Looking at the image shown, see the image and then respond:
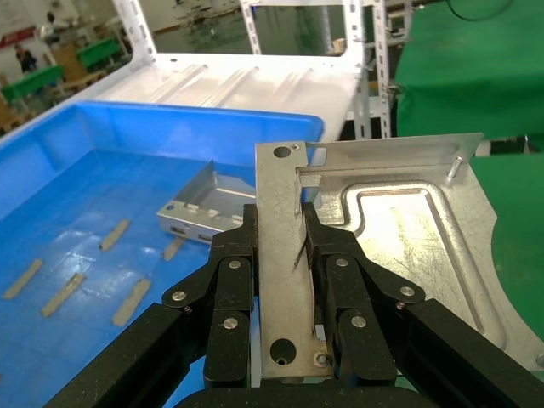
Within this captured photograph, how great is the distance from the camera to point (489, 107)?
1182 millimetres

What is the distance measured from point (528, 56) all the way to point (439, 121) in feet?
0.94

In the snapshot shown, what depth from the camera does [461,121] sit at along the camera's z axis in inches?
48.50

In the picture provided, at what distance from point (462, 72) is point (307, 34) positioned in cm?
309.9

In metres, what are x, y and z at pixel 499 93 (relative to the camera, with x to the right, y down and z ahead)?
(0.687, -0.336, 1.152)

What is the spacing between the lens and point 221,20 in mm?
4615

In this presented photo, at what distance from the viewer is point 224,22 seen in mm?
4614

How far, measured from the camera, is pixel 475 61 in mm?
1189

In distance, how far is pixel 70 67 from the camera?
3268 mm

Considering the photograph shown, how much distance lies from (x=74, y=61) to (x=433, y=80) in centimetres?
322.3

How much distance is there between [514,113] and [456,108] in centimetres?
16.3

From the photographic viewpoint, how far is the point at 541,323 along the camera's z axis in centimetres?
48.3

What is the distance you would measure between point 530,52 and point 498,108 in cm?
17.7

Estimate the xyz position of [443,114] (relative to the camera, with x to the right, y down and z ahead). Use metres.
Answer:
(0.555, -0.291, 1.230)

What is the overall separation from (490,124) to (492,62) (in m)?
0.19

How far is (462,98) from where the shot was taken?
118.6cm

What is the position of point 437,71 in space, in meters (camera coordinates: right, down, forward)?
(0.523, -0.420, 1.202)

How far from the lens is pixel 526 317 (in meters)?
0.49
